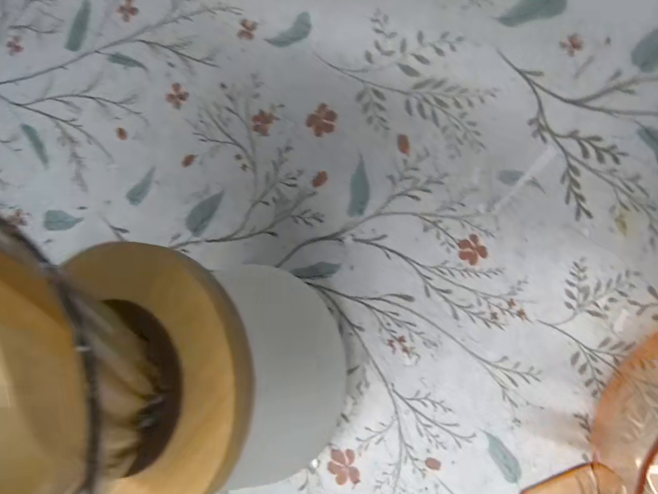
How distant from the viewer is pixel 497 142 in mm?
256

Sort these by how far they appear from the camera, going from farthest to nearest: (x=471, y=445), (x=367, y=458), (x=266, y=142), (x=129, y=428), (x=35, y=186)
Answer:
1. (x=35, y=186)
2. (x=266, y=142)
3. (x=367, y=458)
4. (x=471, y=445)
5. (x=129, y=428)

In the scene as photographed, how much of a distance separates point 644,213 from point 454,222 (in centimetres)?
9.0

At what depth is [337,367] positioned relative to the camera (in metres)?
0.266

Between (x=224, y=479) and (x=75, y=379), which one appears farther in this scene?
(x=224, y=479)

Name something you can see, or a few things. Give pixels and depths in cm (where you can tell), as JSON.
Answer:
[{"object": "wooden ring", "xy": [201, 390]}, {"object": "white cup", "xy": [292, 374], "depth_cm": 22.9}, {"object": "flowered cloth", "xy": [560, 148], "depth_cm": 24.1}]

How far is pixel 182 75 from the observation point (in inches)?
13.74

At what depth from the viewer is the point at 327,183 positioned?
299mm

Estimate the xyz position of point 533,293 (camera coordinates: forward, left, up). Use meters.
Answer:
(0.241, -0.096, -0.021)

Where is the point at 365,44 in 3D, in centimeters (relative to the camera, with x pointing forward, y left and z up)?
(29.5, -2.2, 9.8)

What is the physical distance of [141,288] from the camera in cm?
21.8

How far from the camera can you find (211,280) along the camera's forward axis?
213mm

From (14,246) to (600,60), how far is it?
0.229m

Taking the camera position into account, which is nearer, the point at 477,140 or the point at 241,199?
the point at 477,140

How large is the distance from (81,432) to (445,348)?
159 mm

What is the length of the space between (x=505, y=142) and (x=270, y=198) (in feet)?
0.428

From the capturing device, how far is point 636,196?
22.2 centimetres

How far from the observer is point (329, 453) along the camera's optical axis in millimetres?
285
